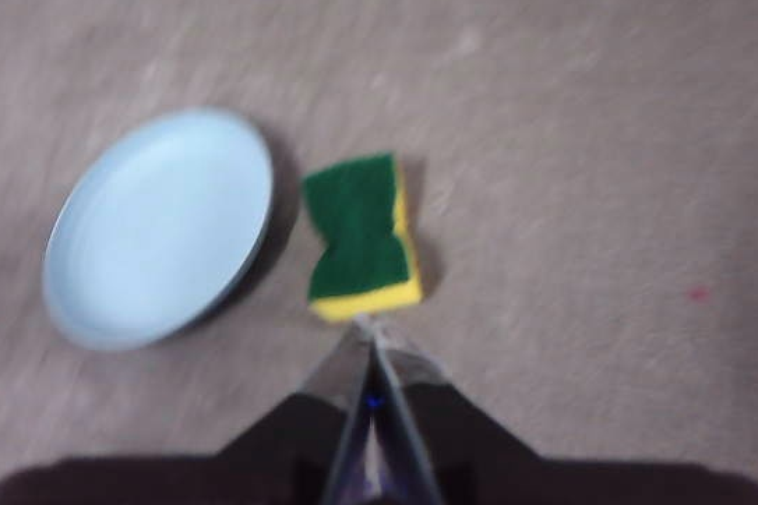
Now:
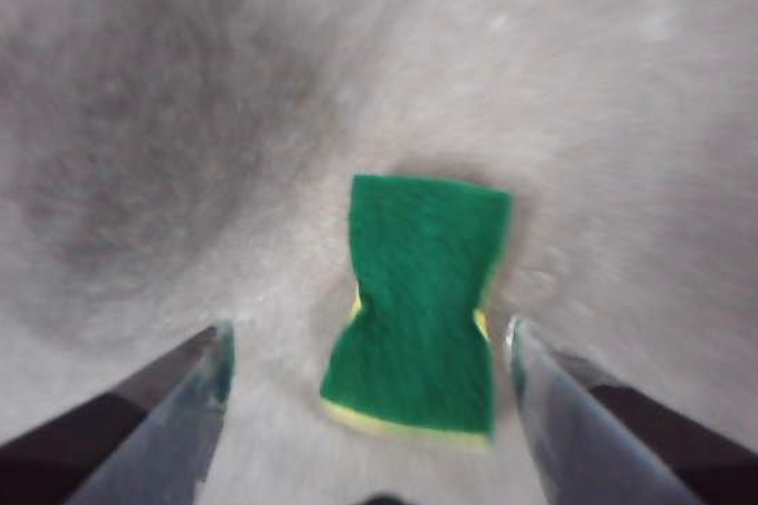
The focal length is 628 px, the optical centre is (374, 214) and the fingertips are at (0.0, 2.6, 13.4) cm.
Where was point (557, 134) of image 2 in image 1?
[427, 123]
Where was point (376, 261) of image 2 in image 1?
[324, 216]
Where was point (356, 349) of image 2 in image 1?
[322, 265]
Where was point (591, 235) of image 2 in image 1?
[459, 167]
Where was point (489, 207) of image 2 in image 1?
[381, 165]
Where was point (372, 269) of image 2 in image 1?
[322, 221]
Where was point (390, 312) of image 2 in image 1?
[336, 237]
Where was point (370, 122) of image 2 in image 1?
[314, 161]
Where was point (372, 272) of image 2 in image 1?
[323, 222]
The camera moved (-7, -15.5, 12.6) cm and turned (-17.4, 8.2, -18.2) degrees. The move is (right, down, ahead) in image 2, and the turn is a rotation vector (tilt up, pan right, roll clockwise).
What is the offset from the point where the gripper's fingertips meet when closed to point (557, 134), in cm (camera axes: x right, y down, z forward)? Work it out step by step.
Same point in image 1: (427, 123)
Lens distortion: small
With the camera's turn undone = (427, 123) rotated by (17.4, -8.2, 18.2) degrees = (399, -74)
Shift in y = -74 − 134 = -208 px
Pixels from centre = -74 − 214 = -288 px
Depth = (focal length × move down − pixels from centre × move ahead) / shift = (628 × (-15.5) − (-288) × 12.6) / (-208) = (-9734 − (-3628.8)) / (-208) = -6105.2 / (-208) = 29.4 cm
Right of the camera = (x − centre x) × depth / focal length = (557 − 374) × 29.4 / 628 = 8.6 cm
Down from the camera = (y − centre y) × depth / focal length = (134 − 214) × 29.4 / 628 = -3.7 cm
Offset = (right, down, depth) − fingertips = (8.6, -3.7, 29.4) − (0.0, 2.6, 13.4) = (8.6, -6.3, 16.0) cm
Between the fingers? no
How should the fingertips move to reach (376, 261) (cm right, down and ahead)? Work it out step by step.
Same point in image 1: (324, 216)
Lens distortion: small
With the camera's turn undone = (324, 216) rotated by (17.4, -8.2, 18.2) degrees = (262, -12)
Shift in y = -12 − 261 = -273 px
Pixels from centre = -12 − 214 = -226 px
Depth = (focal length × move down − pixels from centre × move ahead) / shift = (628 × (-15.5) − (-226) × 12.6) / (-273) = (-9734 − (-2847.6)) / (-273) = -6886.4 / (-273) = 25.2 cm
Right of the camera = (x − centre x) × depth / focal length = (376 − 374) × 25.2 / 628 = 0.1 cm
Down from the camera = (y − centre y) × depth / focal length = (261 − 214) × 25.2 / 628 = 1.9 cm
Offset = (right, down, depth) − fingertips = (0.1, 1.9, 25.2) − (0.0, 2.6, 13.4) = (0.1, -0.7, 11.8) cm
Between the fingers? no
